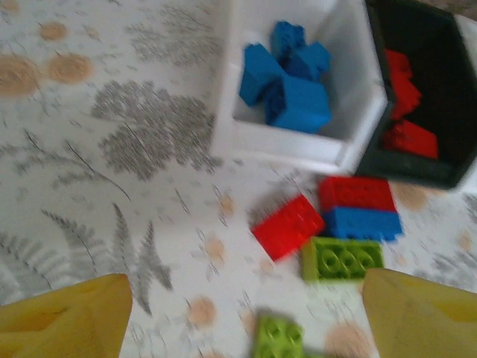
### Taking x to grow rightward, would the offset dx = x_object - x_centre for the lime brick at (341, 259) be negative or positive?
positive

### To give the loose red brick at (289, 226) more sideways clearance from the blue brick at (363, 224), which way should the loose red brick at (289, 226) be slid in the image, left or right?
left

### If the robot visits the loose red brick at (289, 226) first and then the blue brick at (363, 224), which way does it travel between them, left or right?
right

